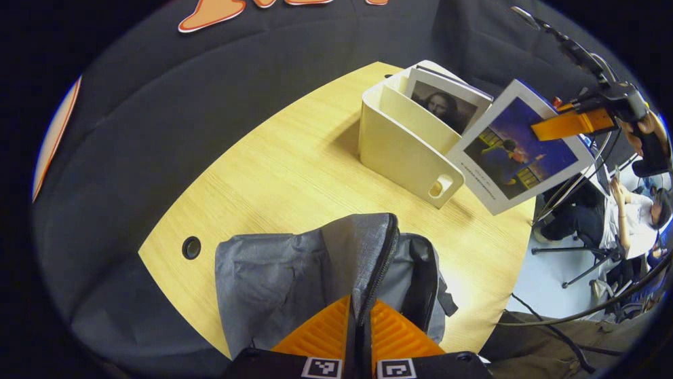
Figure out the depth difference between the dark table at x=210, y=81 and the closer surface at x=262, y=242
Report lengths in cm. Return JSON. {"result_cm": null}
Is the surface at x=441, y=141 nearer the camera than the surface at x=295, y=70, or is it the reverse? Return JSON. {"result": "surface at x=441, y=141"}
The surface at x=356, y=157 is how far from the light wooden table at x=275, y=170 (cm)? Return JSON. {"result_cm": 19.3}
